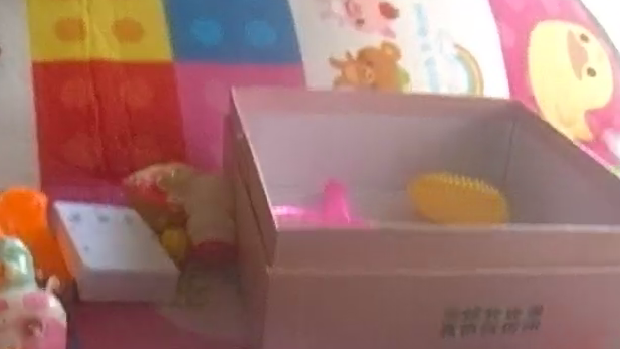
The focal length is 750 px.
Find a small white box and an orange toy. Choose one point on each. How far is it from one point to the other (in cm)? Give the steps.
Small white box: at (109, 251), depth ≈ 35.5 cm
Orange toy: at (23, 216), depth ≈ 36.0 cm
Difference across the image ≈ 4.6 cm
Depth difference = 36.0 - 35.5 = 0.5 cm
Distance = √(difference across the image² + depth difference²) = √(4.6² + 0.5²) = 4.6 cm
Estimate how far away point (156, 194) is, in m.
0.420
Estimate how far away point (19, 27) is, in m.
0.487
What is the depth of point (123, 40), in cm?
50.3
